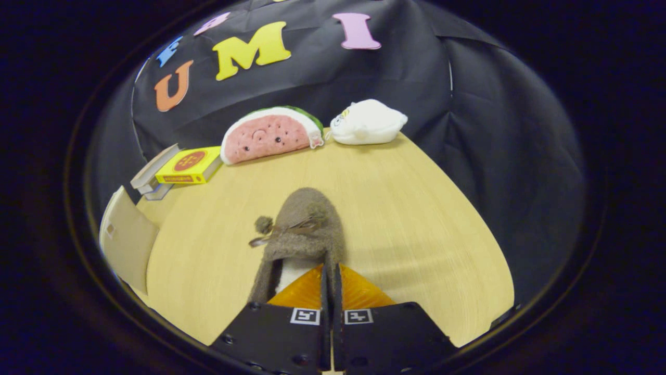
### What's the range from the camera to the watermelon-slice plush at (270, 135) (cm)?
About 39 centimeters.

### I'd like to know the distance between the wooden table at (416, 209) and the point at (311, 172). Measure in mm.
Best guess: 219 millimeters.

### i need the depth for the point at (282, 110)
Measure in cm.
Around 37 centimeters.

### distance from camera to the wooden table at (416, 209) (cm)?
Somewhere near 23 centimeters.

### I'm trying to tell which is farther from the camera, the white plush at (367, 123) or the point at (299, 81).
The point at (299, 81).

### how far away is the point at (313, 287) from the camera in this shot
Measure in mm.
Somewhere near 101 millimeters.

